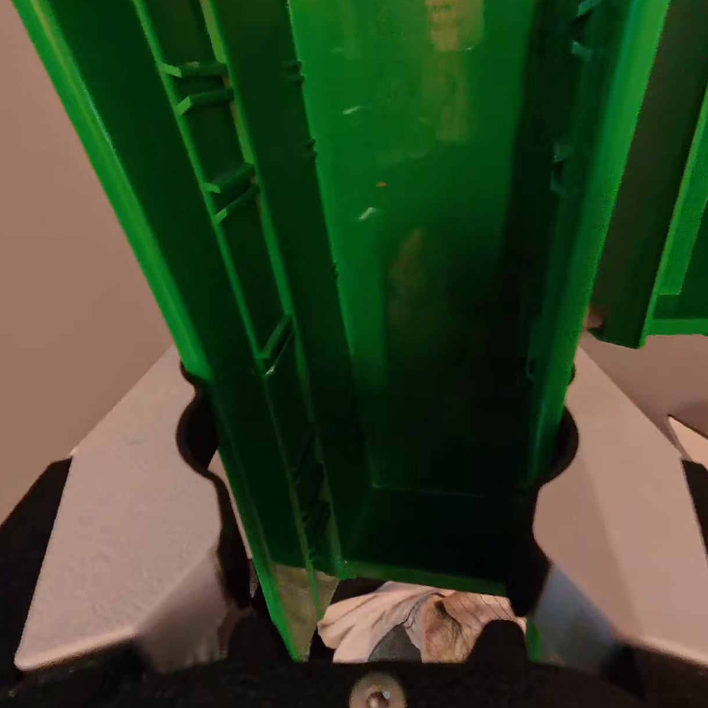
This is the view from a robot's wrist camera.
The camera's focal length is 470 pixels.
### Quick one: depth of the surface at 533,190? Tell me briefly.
Maybe 6.0 in.

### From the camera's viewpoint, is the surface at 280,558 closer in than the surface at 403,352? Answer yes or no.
Yes

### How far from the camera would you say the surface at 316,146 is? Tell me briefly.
Looks like 6.8 in.

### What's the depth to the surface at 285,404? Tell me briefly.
The depth is 6.2 in.

